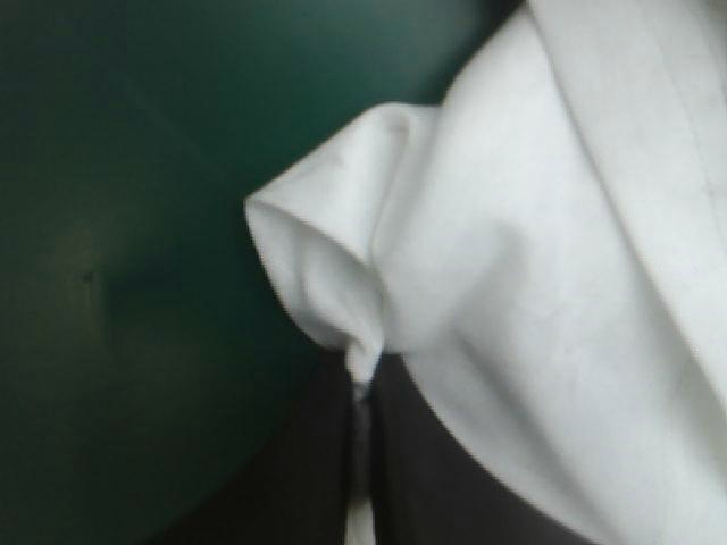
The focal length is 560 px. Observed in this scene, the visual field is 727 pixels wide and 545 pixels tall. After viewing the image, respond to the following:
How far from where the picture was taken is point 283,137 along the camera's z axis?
11.1 centimetres

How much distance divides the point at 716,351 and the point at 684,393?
12 millimetres

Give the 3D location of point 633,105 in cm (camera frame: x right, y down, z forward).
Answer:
(4.6, -2.4, 9.6)

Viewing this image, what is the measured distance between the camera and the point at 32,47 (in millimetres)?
105

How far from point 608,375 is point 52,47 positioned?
0.121 metres

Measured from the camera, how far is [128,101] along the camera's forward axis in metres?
0.108

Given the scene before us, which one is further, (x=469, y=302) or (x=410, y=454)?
(x=469, y=302)

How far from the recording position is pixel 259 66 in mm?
107

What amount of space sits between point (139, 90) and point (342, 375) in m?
0.066

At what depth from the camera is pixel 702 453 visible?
0.367ft

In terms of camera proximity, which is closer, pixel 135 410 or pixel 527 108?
pixel 527 108

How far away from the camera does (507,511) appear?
0.065 m

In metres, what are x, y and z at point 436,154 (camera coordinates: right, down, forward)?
(0.014, -0.016, 0.099)

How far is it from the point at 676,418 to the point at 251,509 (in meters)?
0.087

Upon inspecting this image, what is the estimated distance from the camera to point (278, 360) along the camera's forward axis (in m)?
0.124

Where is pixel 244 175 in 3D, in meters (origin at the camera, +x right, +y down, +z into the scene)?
(-0.023, -0.014, 0.113)

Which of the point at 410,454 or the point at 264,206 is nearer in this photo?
the point at 410,454

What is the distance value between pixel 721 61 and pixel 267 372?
104 mm

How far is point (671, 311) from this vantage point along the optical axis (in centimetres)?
10.1

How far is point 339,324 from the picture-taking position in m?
0.110

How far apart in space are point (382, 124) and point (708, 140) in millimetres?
55
